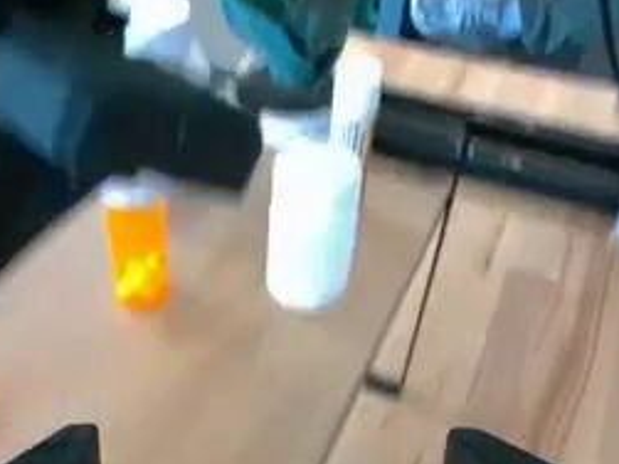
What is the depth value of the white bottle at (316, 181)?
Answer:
28.9cm.
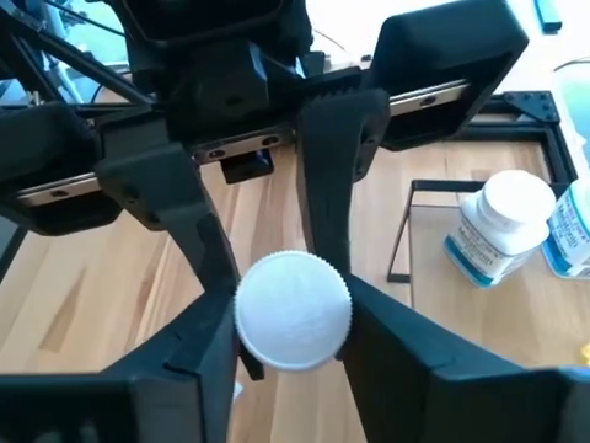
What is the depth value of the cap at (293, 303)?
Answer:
8.8cm.
